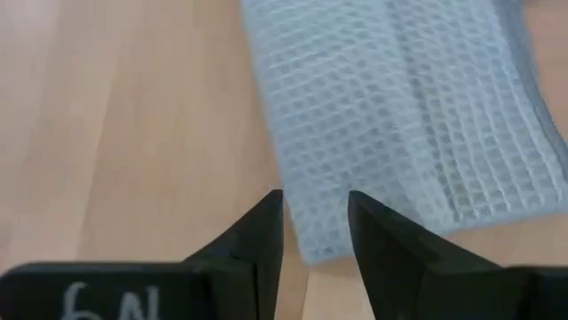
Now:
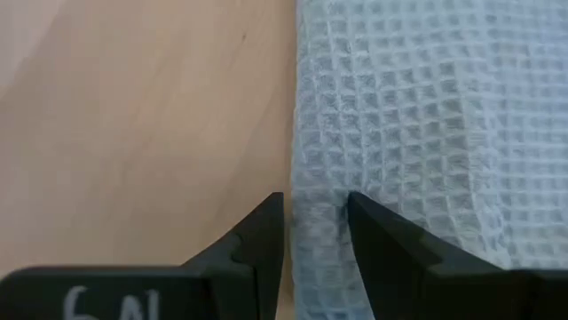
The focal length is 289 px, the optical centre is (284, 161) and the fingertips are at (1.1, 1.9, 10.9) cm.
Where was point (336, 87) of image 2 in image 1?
[287, 98]
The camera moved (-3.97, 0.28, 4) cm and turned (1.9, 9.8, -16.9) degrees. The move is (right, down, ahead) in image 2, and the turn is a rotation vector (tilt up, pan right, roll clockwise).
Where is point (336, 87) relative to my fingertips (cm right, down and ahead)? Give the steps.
Match in image 1: (287, 98)
Lens distortion: small
Without the rotation = (287, 98) rotated by (-1.9, -9.8, 16.9) degrees = (255, 104)
Shift in x = 255 - 336 = -81 px
Pixels from centre = 255 - 284 = -29 px
Depth = (focal length × move right - pixels from centre × move ahead) / shift = (289 × (-3.97) - (-29) × 4) / (-81) = (-1147.33 - (-116)) / (-81) = -1031.33 / (-81) = 12.7 cm
Right of the camera = (x - centre x) × depth / focal length = (336 - 284) × 12.7 / 289 = 2.3 cm
Down from the camera = (y - centre y) × depth / focal length = (87 - 161) × 12.7 / 289 = -3.3 cm
From the fingertips = (right, down, depth) - fingertips = (2.3, -3.3, 12.7) - (1.1, 1.9, 10.9) = (1.2, -5.2, 1.8) cm
Between the fingers? no
